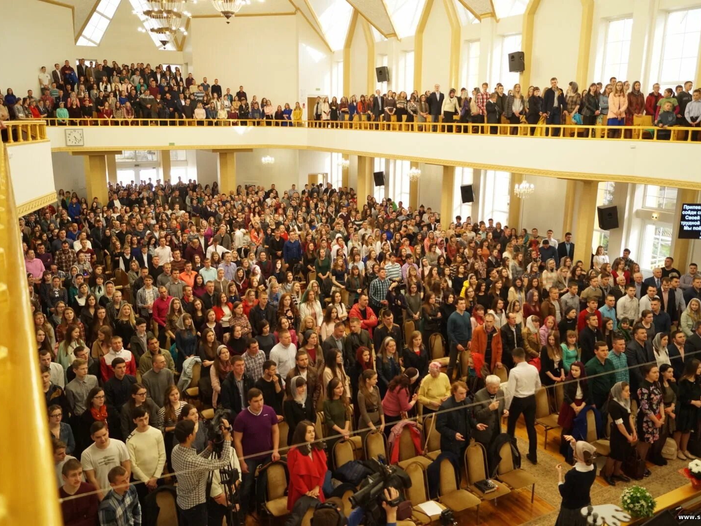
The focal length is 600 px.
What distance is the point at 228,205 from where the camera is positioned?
17102 mm

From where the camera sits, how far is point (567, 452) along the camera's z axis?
7126 millimetres

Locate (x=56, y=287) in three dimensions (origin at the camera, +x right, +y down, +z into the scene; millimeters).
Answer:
(-4174, 343, 8499)

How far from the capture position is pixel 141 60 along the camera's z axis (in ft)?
94.9

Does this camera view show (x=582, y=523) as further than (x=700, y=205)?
No

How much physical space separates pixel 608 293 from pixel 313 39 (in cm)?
2100

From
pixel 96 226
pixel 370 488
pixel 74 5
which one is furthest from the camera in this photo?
pixel 74 5

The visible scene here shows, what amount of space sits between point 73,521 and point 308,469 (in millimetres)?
1899

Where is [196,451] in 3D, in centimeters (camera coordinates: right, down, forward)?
(-127, 155, 492)

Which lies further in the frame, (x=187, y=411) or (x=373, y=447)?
(x=373, y=447)

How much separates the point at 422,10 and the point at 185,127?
9411 millimetres

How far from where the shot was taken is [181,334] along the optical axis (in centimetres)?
716

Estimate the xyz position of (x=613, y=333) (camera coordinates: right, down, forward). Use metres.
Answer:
(3.35, 0.90, 7.63)

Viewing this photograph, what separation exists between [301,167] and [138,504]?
77.0 feet

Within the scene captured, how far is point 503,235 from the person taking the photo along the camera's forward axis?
14.9m

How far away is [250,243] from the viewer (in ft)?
41.0

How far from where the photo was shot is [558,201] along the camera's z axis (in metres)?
17.2

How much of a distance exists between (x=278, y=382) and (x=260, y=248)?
6303 millimetres

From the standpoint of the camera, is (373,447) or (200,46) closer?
(373,447)

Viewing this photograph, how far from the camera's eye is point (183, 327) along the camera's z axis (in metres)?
7.18

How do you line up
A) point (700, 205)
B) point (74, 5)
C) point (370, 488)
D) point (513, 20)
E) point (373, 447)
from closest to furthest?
point (370, 488) → point (373, 447) → point (700, 205) → point (513, 20) → point (74, 5)

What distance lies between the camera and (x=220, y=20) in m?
26.1

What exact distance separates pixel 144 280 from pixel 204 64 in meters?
20.2
